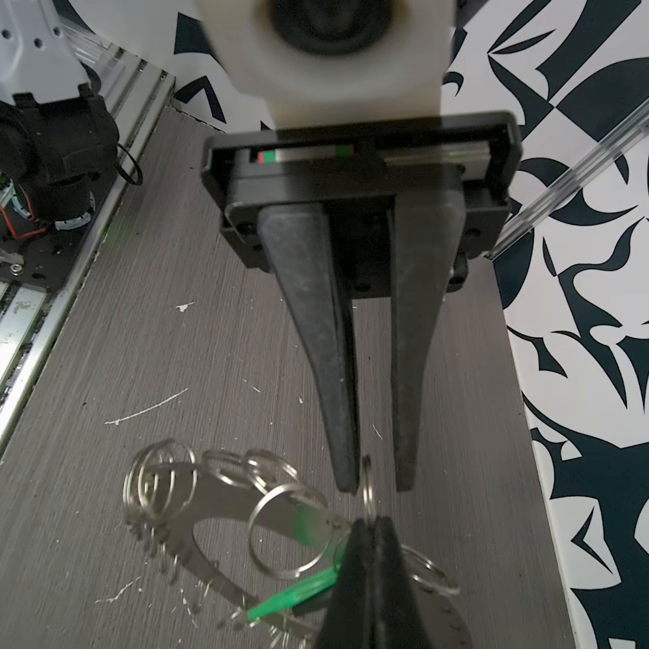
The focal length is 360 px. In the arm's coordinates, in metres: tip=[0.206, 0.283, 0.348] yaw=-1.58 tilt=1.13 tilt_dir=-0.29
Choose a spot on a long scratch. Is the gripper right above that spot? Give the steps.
Long scratch: pixel (117, 422)
Going straight down, the gripper lands at: (182, 575)
Offset right in the image ≈ -0.091 m
Offset up in the image ≈ 0.119 m
Image right, in the arm's axes = (cos(yaw), sin(yaw)) = (cos(-1.58), sin(-1.58)) = (-0.009, -1.000)
Image up, in the arm's axes = (-sin(yaw), cos(yaw)) = (1.000, -0.009)
Move = offset right * image right + offset up * image up = -0.091 * (-0.009, -1.000) + 0.119 * (1.000, -0.009) = (0.120, 0.090) m
Goal = tip + move = (0.206, 0.283) + (0.120, 0.090) = (0.326, 0.373) m
Distance to move = sqrt(0.120^2 + 0.090^2) = 0.150 m
Lined up (within 0.02 m)? 0.150 >= 0.02, so no
